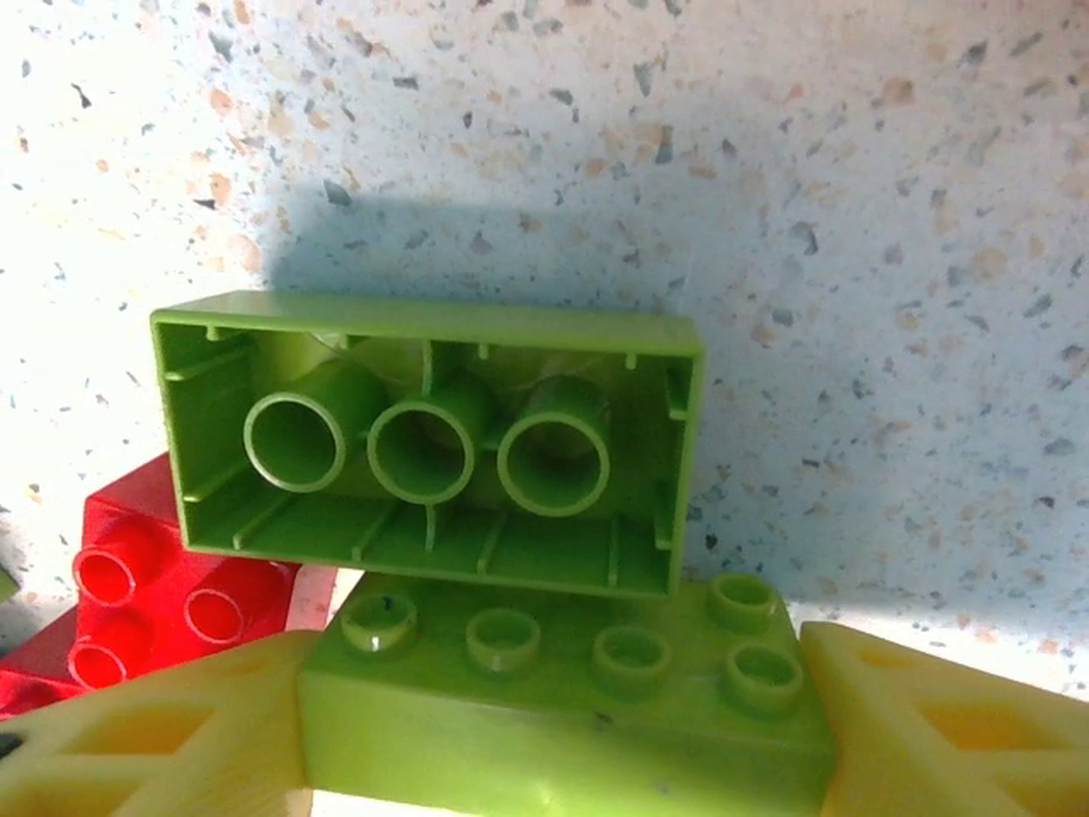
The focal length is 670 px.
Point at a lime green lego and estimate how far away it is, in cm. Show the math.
Location: (451, 697)
Endpoints: (300, 695), (815, 695)
Apparent size = 815 - 300 = 515 px
Actual size ≈ 6.4 cm
Distance = focal length * actual size / apparent size = 670 * 6.4 / 515 = 8.3 cm
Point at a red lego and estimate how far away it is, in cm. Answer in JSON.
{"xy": [160, 605], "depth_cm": 9.5}
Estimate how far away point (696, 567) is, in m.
0.10
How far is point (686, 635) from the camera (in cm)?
8.9
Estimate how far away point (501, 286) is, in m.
0.09
